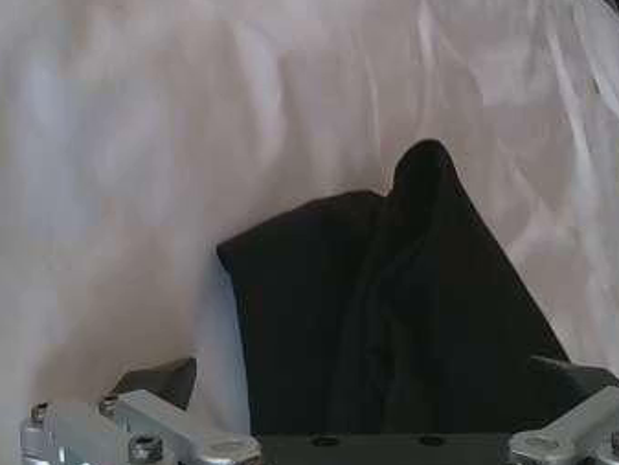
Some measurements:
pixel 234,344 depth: 0.235 meters
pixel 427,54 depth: 0.419 meters
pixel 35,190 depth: 0.178 meters
